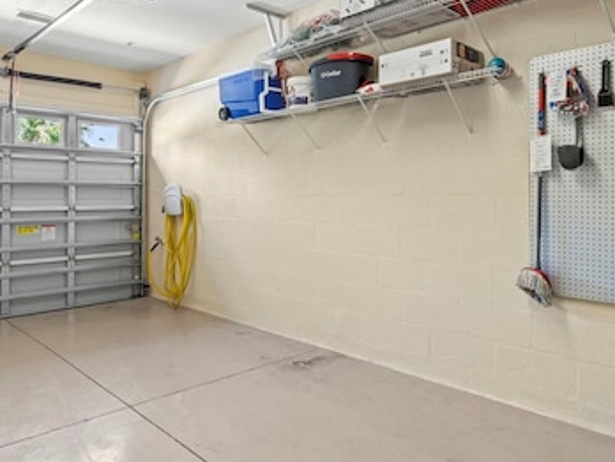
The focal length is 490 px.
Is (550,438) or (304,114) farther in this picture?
(304,114)

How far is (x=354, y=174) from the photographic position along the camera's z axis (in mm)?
3516

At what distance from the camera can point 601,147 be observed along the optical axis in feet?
7.65

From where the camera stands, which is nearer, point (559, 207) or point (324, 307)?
point (559, 207)

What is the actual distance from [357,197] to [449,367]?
4.13 feet

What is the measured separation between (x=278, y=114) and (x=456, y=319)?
1924 mm

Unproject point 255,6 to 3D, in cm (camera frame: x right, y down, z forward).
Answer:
(-41, -176, 375)

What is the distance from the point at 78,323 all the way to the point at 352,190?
2.92m

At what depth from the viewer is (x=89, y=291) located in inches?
212

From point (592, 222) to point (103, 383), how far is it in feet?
9.49

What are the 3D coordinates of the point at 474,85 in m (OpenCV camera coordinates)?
(0.96, -0.84, 2.81)

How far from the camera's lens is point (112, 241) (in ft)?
18.2

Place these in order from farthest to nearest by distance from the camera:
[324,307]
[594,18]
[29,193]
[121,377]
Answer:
1. [29,193]
2. [324,307]
3. [121,377]
4. [594,18]

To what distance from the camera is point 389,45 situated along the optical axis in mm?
3222

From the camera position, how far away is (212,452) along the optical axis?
2263 millimetres

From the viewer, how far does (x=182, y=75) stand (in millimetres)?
5207

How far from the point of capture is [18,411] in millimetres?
2667

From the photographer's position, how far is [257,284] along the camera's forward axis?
172 inches

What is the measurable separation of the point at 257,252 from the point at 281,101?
137cm

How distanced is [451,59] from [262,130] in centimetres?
201

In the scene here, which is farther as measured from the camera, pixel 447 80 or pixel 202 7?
pixel 202 7

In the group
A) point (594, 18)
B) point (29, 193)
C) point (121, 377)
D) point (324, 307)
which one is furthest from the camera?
point (29, 193)

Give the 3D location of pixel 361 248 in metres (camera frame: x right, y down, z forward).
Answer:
(0.38, 0.12, 3.49)
